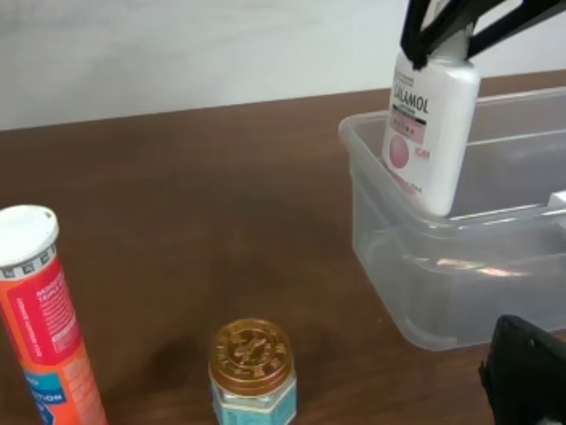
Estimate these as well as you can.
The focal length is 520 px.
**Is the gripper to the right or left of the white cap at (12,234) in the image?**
Right.

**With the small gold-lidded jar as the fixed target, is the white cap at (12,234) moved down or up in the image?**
Down.

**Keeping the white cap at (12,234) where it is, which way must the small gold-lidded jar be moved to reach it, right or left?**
Left.

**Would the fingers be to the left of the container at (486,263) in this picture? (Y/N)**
Y.

